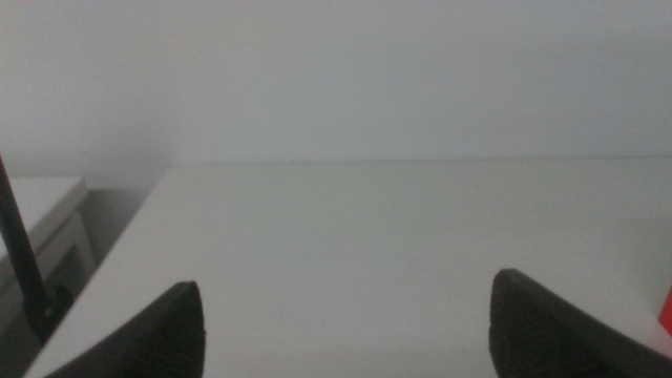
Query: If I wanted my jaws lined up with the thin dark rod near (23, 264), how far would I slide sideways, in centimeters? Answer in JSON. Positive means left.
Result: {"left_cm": 29.2}
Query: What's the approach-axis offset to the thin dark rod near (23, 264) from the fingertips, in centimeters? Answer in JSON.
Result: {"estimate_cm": 28.8}
